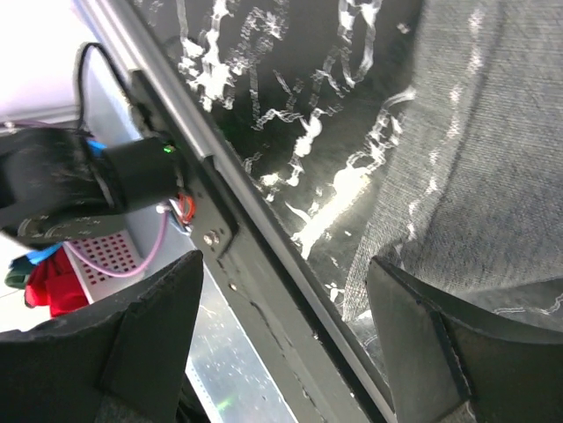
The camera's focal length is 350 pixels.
How far does point (72, 288) lie from the point of view of this shot? [inches]
21.3 inches

Not the pixel distance, the real one: how far is point (162, 164) from point (245, 179)? [inches]
3.2 inches

If I'm looking through this camera, how far away is point (530, 270)? [inches]
5.1 inches

Using depth, how far is point (35, 159) from point (380, 218)? [inches]
9.5 inches

please estimate depth for point (162, 164)
[inches]
12.0 inches

Estimate how far from the lens point (245, 179) is. [inches]
11.1 inches

which is nearer, point (193, 241) or point (380, 218)
point (380, 218)

What is the distance between the camera and point (35, 159)? [inches]
9.6 inches

